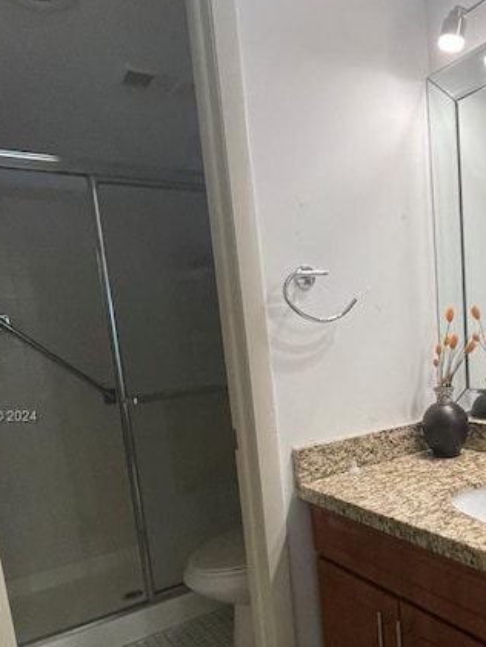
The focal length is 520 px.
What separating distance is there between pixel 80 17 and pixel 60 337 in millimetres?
1254

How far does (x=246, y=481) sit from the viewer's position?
4.37ft

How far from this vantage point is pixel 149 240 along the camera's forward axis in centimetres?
264

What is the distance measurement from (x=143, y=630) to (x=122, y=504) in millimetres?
576

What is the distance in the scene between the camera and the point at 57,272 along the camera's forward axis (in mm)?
2539

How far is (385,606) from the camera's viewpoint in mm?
1057

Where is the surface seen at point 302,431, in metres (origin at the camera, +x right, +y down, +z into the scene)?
(0.17, 0.30, 1.36)

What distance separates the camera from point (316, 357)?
1.39m

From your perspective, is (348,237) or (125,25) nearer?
(348,237)

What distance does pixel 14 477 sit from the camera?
2.38m

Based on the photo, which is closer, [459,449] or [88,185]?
[459,449]

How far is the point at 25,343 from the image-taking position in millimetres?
2437

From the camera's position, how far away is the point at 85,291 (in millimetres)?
2557

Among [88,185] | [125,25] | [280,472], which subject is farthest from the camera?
[88,185]

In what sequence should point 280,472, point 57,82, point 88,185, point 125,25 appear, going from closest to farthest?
point 280,472 → point 125,25 → point 57,82 → point 88,185

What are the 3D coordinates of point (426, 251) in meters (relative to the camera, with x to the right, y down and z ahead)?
(0.57, -0.21, 1.59)

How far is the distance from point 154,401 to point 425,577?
5.81 ft

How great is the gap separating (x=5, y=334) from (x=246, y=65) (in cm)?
159

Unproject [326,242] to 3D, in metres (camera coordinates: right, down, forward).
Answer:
(0.24, -0.20, 1.44)

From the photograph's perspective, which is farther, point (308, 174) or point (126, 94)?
point (126, 94)

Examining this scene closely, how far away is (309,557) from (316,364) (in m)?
0.53

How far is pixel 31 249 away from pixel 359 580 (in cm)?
200

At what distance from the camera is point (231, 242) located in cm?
133
